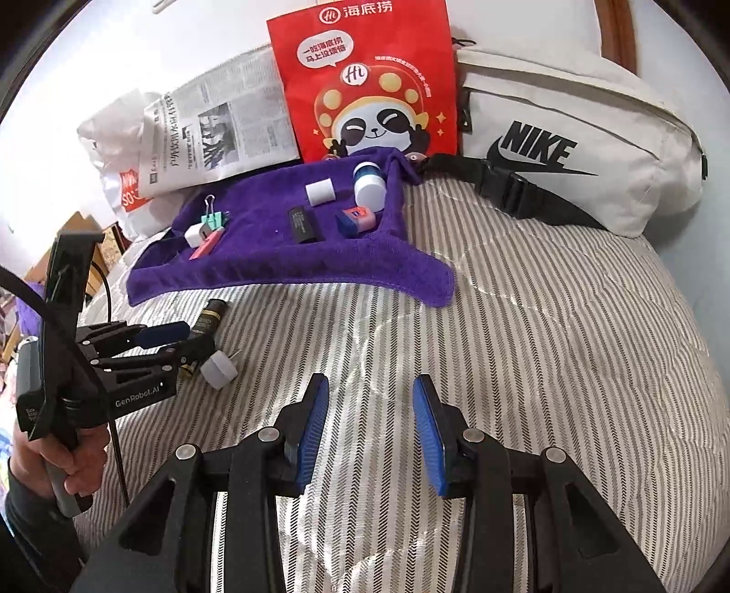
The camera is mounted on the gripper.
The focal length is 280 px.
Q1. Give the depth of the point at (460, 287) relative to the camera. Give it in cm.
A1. Somewhere near 21.2 centimeters.

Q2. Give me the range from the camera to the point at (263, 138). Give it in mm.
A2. Maybe 340 millimeters.

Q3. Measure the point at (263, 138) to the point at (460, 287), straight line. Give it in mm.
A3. Somewhere around 355 millimeters.

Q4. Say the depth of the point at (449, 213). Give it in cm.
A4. Maybe 28.3 centimeters.

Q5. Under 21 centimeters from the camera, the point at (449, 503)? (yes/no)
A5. yes

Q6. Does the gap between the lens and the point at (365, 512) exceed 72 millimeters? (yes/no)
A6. yes

